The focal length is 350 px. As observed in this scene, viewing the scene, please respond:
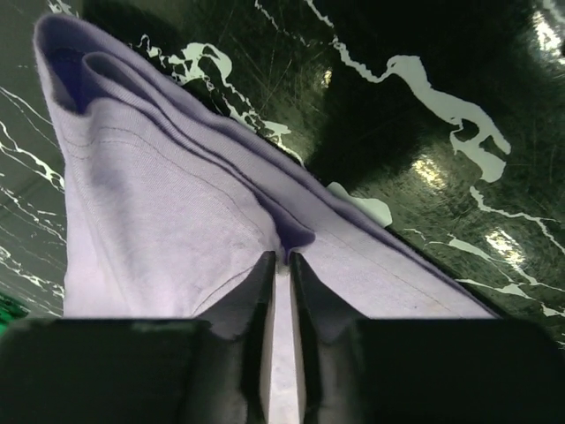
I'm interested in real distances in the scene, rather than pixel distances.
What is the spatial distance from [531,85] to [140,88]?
0.400 feet

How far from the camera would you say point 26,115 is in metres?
0.164

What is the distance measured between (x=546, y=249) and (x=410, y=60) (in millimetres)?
87

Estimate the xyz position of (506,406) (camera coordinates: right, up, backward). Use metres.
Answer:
(0.019, -0.016, -0.029)

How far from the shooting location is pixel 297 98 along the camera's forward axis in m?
0.113

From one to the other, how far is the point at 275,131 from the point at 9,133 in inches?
6.02

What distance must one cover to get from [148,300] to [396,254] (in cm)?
18.2

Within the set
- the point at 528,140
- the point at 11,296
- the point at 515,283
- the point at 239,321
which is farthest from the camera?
the point at 11,296

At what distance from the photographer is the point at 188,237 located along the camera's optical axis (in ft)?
0.600

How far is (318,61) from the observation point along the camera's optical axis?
10.2 centimetres

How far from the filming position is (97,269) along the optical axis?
243 millimetres

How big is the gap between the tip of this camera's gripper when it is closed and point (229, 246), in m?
0.040

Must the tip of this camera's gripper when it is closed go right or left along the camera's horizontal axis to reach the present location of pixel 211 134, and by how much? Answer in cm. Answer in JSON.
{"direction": "left", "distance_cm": 2.6}

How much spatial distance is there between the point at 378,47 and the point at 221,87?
54 mm

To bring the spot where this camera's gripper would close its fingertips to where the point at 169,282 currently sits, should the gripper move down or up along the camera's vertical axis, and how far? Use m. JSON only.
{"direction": "down", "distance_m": 0.024}

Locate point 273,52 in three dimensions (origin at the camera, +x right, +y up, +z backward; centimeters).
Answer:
(-0.4, 4.9, -10.4)

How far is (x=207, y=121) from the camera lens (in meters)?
0.126

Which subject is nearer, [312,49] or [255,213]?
[312,49]

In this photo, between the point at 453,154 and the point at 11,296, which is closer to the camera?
the point at 453,154

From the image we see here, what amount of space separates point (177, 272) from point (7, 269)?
26.9cm

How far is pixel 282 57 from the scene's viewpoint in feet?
0.343

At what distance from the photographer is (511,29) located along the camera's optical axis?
3.21 inches

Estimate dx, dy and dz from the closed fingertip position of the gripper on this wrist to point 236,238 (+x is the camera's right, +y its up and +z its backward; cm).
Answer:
(-2.3, 0.8, -2.0)

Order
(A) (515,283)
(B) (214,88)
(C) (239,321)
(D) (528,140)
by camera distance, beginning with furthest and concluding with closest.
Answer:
1. (A) (515,283)
2. (B) (214,88)
3. (D) (528,140)
4. (C) (239,321)

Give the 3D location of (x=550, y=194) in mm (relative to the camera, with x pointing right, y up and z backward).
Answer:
(84, 7, -108)

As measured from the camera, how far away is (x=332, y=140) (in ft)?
0.393
